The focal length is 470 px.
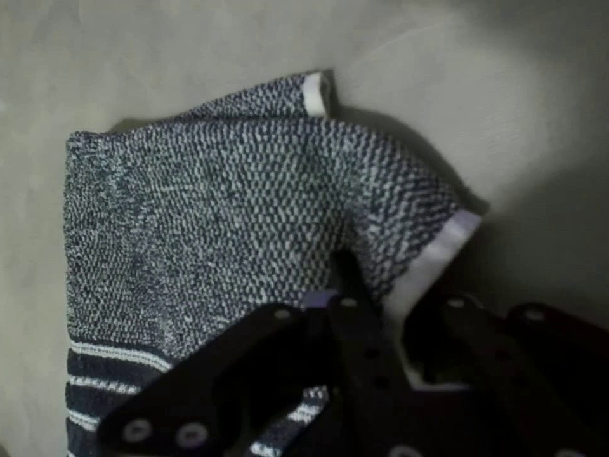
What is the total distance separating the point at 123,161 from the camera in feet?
0.746

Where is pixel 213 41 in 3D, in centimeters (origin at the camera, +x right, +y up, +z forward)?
(-4.8, 9.7, 24.2)

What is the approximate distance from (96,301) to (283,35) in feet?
0.548

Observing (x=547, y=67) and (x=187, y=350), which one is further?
(x=187, y=350)

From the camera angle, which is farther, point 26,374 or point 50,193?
point 26,374

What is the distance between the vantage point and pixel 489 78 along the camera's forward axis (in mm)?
164

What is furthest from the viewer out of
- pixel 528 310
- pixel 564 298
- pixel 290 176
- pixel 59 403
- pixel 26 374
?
pixel 26 374

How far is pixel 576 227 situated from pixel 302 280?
92 millimetres

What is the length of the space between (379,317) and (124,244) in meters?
0.147

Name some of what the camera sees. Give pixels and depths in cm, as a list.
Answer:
- towel (216, 202): 19.5 cm

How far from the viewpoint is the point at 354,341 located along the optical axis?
0.102 m

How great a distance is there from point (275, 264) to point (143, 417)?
0.099 metres

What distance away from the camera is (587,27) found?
0.484ft

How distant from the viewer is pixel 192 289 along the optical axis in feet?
0.680

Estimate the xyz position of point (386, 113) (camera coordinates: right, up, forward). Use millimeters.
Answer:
(32, 46, 187)

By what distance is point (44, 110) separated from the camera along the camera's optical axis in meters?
0.348

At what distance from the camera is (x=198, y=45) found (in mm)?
249

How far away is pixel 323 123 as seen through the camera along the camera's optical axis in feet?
0.560
